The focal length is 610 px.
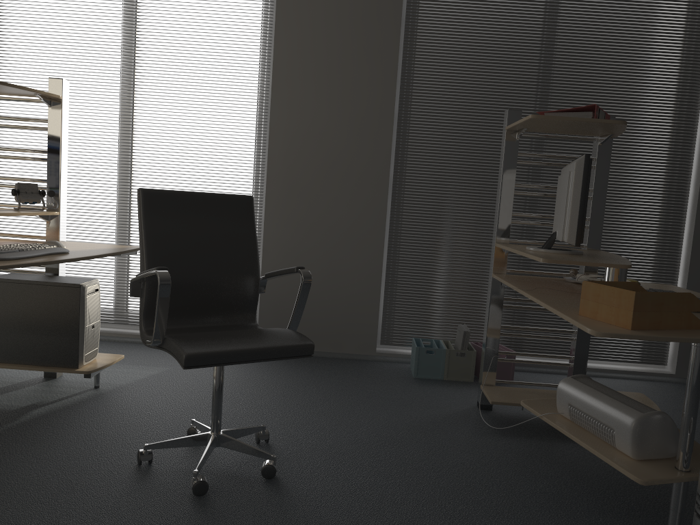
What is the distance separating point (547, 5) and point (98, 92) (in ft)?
9.89

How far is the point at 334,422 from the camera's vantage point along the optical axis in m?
2.89

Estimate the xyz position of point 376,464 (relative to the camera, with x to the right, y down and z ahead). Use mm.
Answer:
(107, 819, 2459)

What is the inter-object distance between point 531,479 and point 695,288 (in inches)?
90.7

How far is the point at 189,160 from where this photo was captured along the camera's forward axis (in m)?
4.13

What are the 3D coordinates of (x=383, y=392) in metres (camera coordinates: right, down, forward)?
(0.19, 0.73, 3.38)

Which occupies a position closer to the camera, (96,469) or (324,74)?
(96,469)

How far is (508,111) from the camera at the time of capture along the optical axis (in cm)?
305

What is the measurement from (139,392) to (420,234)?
2007 millimetres

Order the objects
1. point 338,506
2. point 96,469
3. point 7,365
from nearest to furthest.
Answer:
point 338,506 → point 96,469 → point 7,365

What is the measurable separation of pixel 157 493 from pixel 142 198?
1.10 m

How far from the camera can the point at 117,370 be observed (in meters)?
3.44

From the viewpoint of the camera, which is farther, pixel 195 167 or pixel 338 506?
pixel 195 167

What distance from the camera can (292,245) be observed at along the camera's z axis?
4.00 metres

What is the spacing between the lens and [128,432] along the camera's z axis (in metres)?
2.60

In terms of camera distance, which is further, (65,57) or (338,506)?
(65,57)

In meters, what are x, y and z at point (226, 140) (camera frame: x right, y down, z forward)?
(-0.81, -0.80, 4.00)

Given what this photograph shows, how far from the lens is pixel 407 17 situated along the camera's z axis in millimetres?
3904

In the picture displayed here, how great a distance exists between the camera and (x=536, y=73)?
392 cm

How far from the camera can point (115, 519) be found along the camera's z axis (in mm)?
1922

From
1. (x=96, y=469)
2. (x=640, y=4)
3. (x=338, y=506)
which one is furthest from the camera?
(x=640, y=4)

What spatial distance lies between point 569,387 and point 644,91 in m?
2.52

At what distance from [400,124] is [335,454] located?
227 cm
